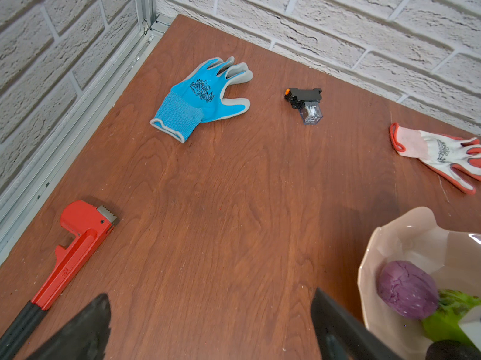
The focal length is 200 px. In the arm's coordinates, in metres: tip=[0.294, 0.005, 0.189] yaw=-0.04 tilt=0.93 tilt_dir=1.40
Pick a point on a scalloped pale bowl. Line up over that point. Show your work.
Scalloped pale bowl: at (412, 237)
Where the gripper would land: (188, 290)
Gap right in the image ≈ 0.324 m
Gap up in the image ≈ 0.065 m
Image right, in the arm's axes = (cos(yaw), sin(yaw)) = (cos(-0.04), sin(-0.04)) = (0.999, -0.040)
Image up, in the arm's axes = (-sin(yaw), cos(yaw)) = (0.040, 0.999)
Move = gap right × image right + gap up × image up = 0.324 × (0.999, -0.040) + 0.065 × (0.040, 0.999) = (0.326, 0.052) m
Target = tip + move = (0.294, 0.005) + (0.326, 0.052) = (0.620, 0.057) m
Length of the move = √(0.326² + 0.052²) = 0.330 m
Lined up already (within 0.02 m)? 0.330 ≥ 0.02, so no
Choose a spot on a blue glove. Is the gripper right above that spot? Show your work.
Blue glove: at (191, 105)
Where the gripper would land: (188, 290)
Gap right in the image ≈ -0.010 m
Gap up in the image ≈ 0.270 m
Image right, in the arm's axes = (cos(yaw), sin(yaw)) = (cos(-0.04), sin(-0.04)) = (0.999, -0.040)
Image up, in the arm's axes = (-sin(yaw), cos(yaw)) = (0.040, 0.999)
Move = gap right × image right + gap up × image up = -0.010 × (0.999, -0.040) + 0.270 × (0.040, 0.999) = (0.001, 0.270) m
Target = tip + move = (0.294, 0.005) + (0.001, 0.270) = (0.295, 0.275) m
Length of the move = √(0.001² + 0.270²) = 0.270 m
Lined up (within 0.02 m)? 0.270 ≥ 0.02, so no
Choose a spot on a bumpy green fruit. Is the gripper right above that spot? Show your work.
Bumpy green fruit: at (440, 325)
Where the gripper would land: (188, 290)
Gap right in the image ≈ 0.306 m
Gap up in the image ≈ -0.036 m
Image right, in the arm's axes = (cos(yaw), sin(yaw)) = (cos(-0.04), sin(-0.04)) = (0.999, -0.040)
Image up, in the arm's axes = (-sin(yaw), cos(yaw)) = (0.040, 0.999)
Move = gap right × image right + gap up × image up = 0.306 × (0.999, -0.040) + (-0.036) × (0.040, 0.999) = (0.304, -0.048) m
Target = tip + move = (0.294, 0.005) + (0.304, -0.048) = (0.598, -0.043) m
Length of the move = √(0.304² + (-0.048)²) = 0.308 m
Lined up (within 0.02 m)? 0.308 ≥ 0.02, so no
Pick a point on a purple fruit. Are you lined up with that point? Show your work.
Purple fruit: at (406, 286)
Where the gripper would land: (188, 290)
Gap right in the image ≈ 0.261 m
Gap up in the image ≈ 0.004 m
Image right, in the arm's axes = (cos(yaw), sin(yaw)) = (cos(-0.04), sin(-0.04)) = (0.999, -0.040)
Image up, in the arm's axes = (-sin(yaw), cos(yaw)) = (0.040, 0.999)
Move = gap right × image right + gap up × image up = 0.261 × (0.999, -0.040) + 0.004 × (0.040, 0.999) = (0.261, -0.006) m
Target = tip + move = (0.294, 0.005) + (0.261, -0.006) = (0.555, -0.001) m
Length of the move = √(0.261² + (-0.006)²) = 0.261 m
Lined up (within 0.02 m)? 0.261 ≥ 0.02, so no
